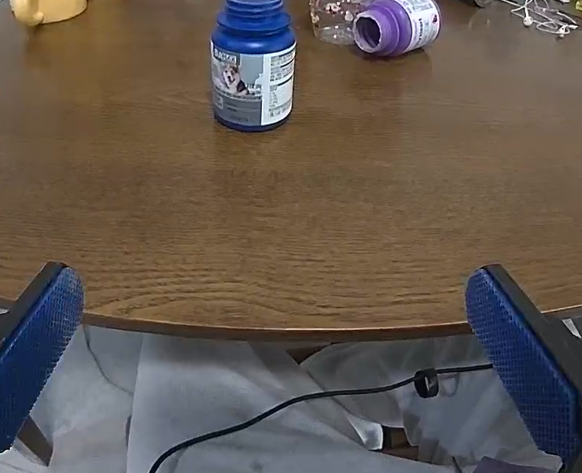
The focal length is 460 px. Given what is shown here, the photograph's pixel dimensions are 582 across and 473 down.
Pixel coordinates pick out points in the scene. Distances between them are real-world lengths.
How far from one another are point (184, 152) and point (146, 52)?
7.36 inches

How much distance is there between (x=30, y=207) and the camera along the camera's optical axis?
10.50 inches

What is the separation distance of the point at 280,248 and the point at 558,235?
0.190 meters

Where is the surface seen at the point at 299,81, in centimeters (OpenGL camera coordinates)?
(0.9, 14.1, -40.1)

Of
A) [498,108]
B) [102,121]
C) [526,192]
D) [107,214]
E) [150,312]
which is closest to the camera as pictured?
[150,312]

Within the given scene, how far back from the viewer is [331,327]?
22.9 cm

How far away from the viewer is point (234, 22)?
0.290 metres

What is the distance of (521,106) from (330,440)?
1.152 feet

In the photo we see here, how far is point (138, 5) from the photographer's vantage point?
0.533m

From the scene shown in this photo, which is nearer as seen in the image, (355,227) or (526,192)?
(355,227)

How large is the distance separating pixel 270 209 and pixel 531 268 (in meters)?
0.170

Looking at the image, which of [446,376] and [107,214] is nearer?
[107,214]

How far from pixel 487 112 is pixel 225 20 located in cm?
25.2

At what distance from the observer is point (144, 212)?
274 mm

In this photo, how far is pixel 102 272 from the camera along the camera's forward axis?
0.787ft

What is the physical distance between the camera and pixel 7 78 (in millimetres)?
381

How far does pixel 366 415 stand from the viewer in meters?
0.380

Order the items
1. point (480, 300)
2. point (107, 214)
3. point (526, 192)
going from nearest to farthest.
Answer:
1. point (480, 300)
2. point (107, 214)
3. point (526, 192)

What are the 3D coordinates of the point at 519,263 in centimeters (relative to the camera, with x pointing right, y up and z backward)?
(14.2, -2.3, -26.0)

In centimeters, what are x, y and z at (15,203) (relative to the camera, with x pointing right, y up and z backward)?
(-18.4, 1.4, -26.8)

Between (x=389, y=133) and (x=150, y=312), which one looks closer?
(x=150, y=312)

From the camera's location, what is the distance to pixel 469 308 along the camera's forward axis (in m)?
0.114

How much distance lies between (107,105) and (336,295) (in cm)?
25.4
